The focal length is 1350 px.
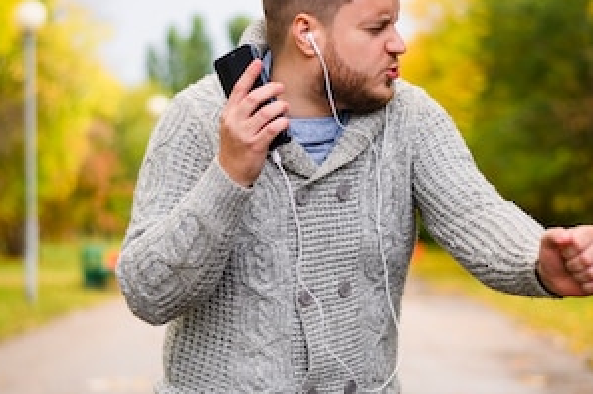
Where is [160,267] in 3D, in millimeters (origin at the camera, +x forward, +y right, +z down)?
(2569, -259, 134)

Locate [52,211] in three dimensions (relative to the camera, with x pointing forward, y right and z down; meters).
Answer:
(55.59, -9.99, 0.61)

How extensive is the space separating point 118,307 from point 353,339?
20.8 metres

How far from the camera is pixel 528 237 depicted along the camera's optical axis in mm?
2683

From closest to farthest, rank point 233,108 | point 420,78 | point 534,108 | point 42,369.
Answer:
point 233,108, point 42,369, point 534,108, point 420,78

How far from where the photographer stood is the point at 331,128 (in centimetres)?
284

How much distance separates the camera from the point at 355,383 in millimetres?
2768

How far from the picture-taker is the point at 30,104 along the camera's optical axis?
2226 cm

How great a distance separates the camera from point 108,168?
58.0 m

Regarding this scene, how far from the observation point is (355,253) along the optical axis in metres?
2.79

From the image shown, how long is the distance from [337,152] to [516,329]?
16.3 m

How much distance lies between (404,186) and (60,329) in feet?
52.8

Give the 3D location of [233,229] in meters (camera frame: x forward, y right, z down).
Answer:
(2.60, -0.12, 0.06)

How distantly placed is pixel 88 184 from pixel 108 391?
45.5 metres

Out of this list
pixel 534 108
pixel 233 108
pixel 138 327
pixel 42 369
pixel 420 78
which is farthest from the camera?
pixel 420 78

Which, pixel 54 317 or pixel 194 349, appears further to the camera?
pixel 54 317

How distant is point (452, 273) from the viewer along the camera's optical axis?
1594 inches

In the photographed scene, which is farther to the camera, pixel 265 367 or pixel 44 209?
pixel 44 209

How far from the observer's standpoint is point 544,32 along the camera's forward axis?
34192 mm

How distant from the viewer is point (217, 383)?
275 centimetres

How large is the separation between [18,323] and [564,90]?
20163mm

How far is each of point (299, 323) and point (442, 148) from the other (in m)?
0.51
